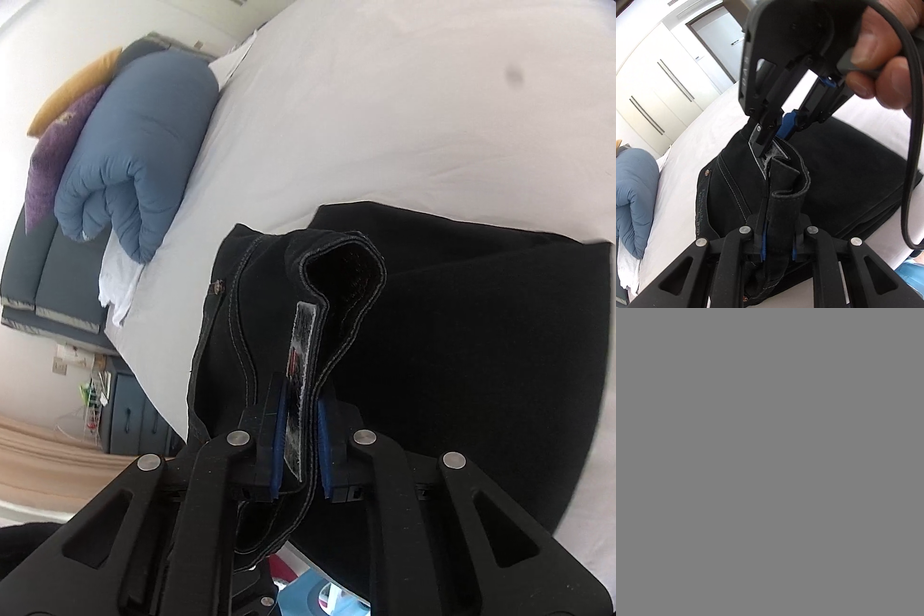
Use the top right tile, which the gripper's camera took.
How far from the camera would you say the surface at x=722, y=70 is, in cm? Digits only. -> 229.0
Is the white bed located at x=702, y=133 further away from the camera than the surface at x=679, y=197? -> yes
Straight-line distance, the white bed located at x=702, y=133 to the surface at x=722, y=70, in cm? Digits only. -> 223.6
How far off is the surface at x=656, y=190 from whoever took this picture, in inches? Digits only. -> 24.6
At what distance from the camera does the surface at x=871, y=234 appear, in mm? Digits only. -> 99
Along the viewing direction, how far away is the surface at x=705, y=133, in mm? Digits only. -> 639
